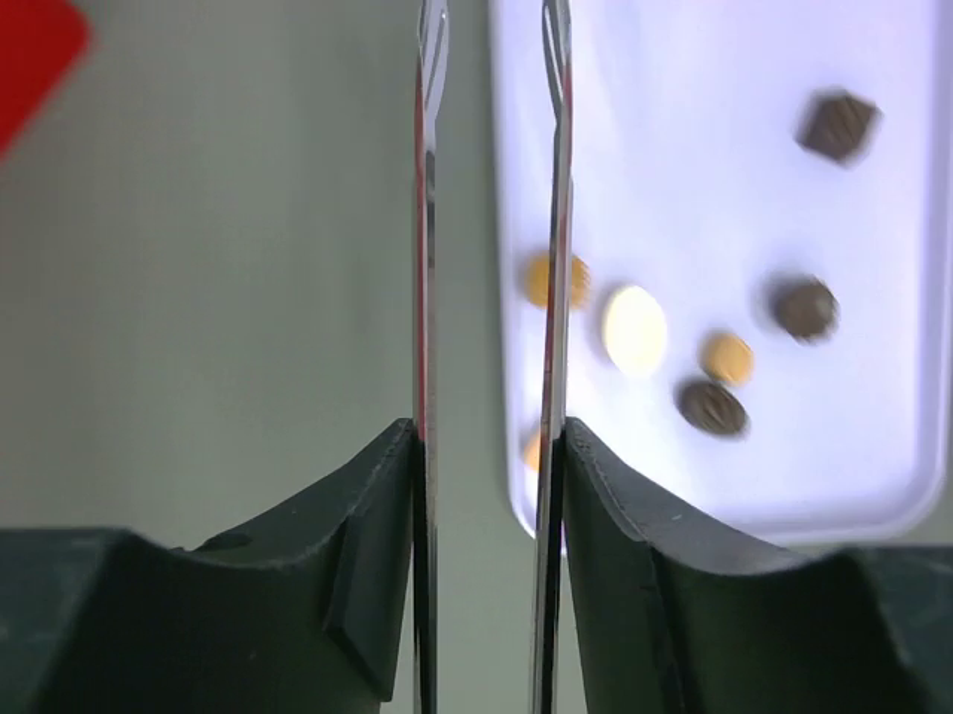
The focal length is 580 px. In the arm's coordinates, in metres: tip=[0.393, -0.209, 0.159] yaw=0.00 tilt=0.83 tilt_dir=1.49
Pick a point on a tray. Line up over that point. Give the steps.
Tray: at (703, 204)
Where the gripper would land: (467, 385)
Error right in the picture: about 0.115 m
Error up in the picture: about 0.087 m
Picture right, in the arm's axes = (cos(yaw), sin(yaw)) = (cos(0.00), sin(0.00)) = (1.000, 0.000)
Picture up, in the arm's axes = (-sin(yaw), cos(yaw)) = (0.000, 1.000)
Move = error right * picture right + error up * picture up = 0.115 * (1.000, 0.000) + 0.087 * (0.000, 1.000) = (0.115, 0.087) m
New position = tip + move = (0.393, -0.209) + (0.115, 0.087) = (0.508, -0.122) m
Length of the move = sqrt(0.115^2 + 0.087^2) = 0.144 m
Lined up before moving (within 0.02 m)? 0.144 >= 0.02, so no
